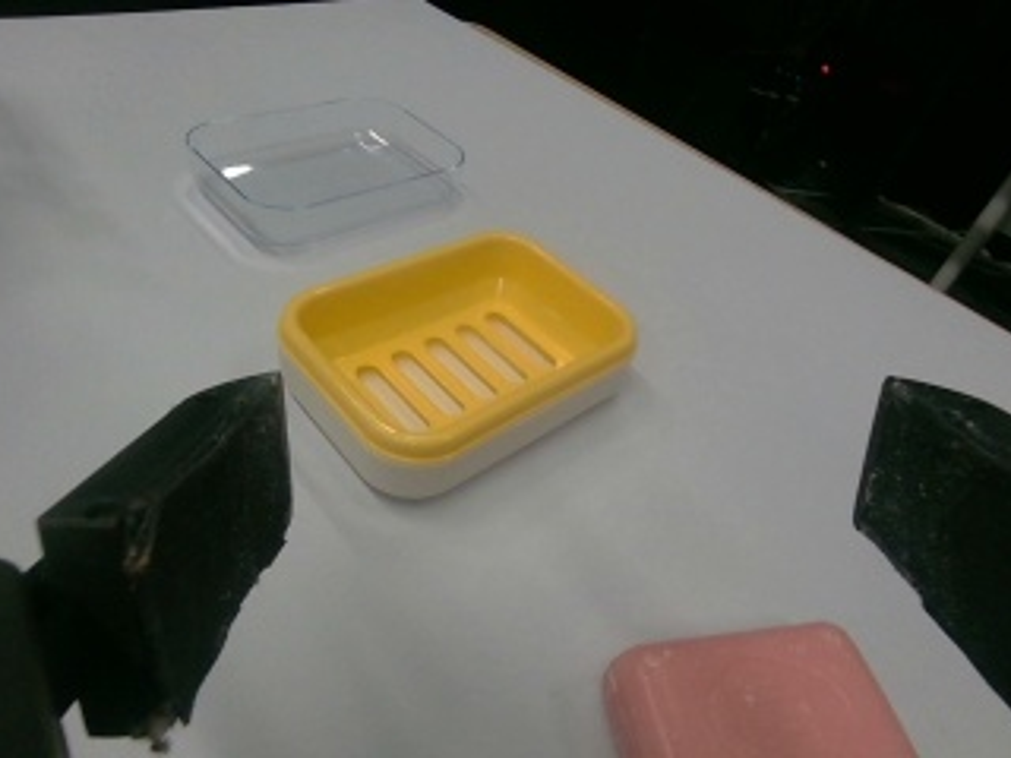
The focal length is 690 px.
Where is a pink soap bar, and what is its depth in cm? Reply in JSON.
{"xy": [769, 693], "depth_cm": 18.8}
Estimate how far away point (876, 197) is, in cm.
170.0
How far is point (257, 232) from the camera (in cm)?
34.8
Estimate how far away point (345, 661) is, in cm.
20.3
